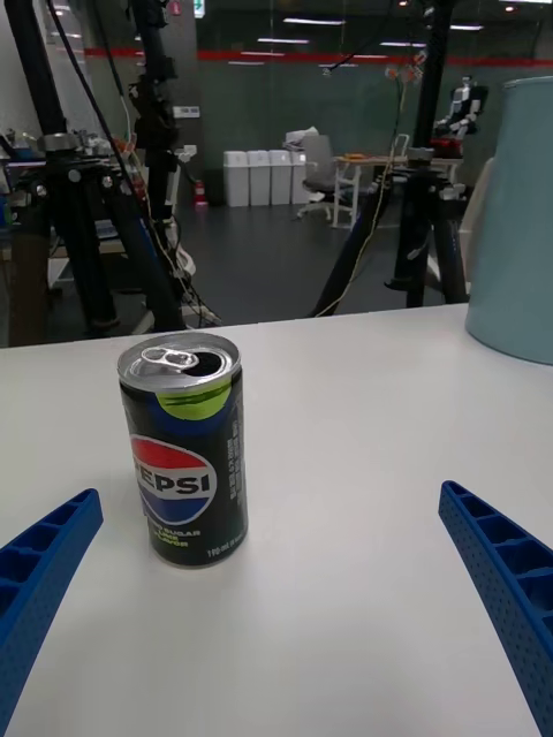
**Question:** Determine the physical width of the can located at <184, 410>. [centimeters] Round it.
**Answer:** 5 centimeters

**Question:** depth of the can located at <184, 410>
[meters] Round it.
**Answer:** 0.18 meters

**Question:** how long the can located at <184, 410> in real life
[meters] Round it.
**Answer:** 0.11 meters

